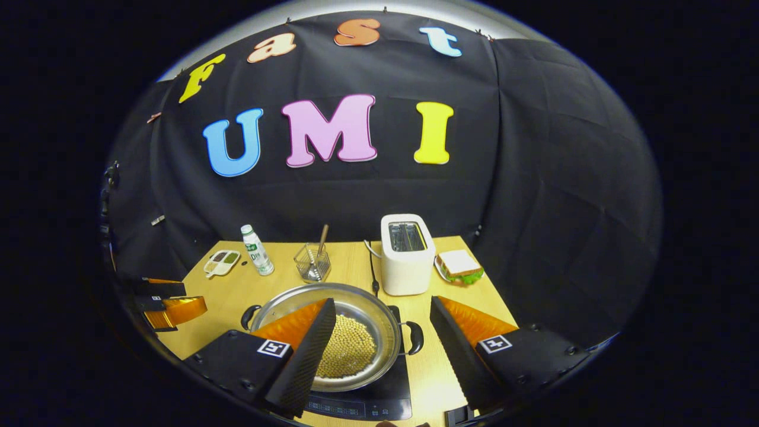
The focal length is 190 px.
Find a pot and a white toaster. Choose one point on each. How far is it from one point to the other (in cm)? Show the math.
Pot: at (359, 306), depth ≈ 36.0 cm
White toaster: at (407, 239), depth ≈ 49.0 cm
Offset in the image plane ≈ 18.6 cm
Depth offset = 49.0 − 36.0 = 13.0 cm
Distance = √(offset in the image plane² + depth offset²) = √(18.6² + 13.0²) = 22.7 cm
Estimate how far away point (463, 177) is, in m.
0.852
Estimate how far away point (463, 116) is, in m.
0.705
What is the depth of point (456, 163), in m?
0.813
